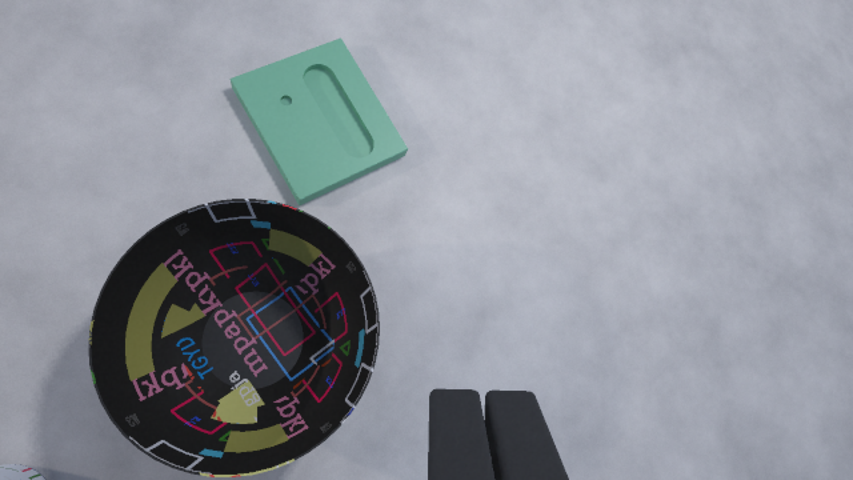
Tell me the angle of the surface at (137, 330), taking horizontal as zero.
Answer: 61 deg
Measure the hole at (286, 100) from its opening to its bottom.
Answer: 0.4cm
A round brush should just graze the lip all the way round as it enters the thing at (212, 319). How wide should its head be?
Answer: 14.9cm
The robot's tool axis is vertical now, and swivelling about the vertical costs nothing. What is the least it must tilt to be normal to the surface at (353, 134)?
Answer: 0 deg
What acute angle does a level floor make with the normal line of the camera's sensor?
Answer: 70 deg
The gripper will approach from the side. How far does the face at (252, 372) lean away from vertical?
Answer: 90 deg
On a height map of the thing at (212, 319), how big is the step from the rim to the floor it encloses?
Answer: 7.5cm
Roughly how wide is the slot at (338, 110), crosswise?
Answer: 2.5cm
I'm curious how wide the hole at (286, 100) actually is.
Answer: 0.9cm
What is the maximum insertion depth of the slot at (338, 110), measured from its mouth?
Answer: 0.6cm
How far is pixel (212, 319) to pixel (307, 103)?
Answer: 17.5cm
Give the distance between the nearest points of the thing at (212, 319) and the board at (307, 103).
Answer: 4.7cm
